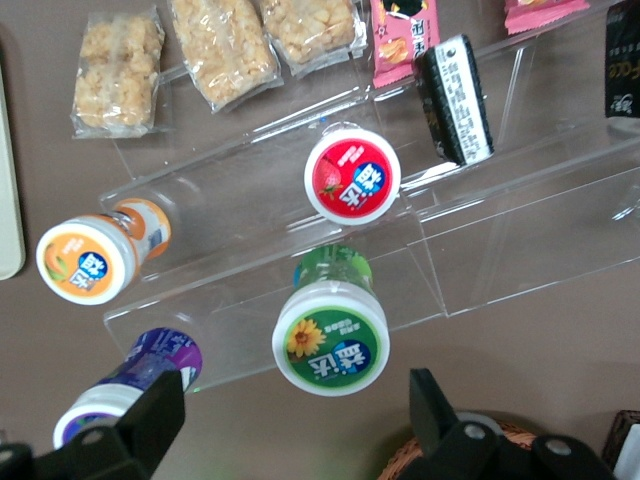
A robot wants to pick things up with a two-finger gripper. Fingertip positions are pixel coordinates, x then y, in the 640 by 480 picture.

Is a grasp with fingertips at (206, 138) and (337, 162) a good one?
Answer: No

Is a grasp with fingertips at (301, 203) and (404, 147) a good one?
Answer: Yes

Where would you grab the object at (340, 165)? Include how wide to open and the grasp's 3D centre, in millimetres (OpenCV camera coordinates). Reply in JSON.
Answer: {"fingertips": [[293, 189], [408, 154]], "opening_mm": 76, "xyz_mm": [16, -44, 246]}

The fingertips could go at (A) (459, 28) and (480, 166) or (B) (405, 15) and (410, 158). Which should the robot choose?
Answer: A

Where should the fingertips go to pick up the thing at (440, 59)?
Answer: [[411, 120], [485, 92]]

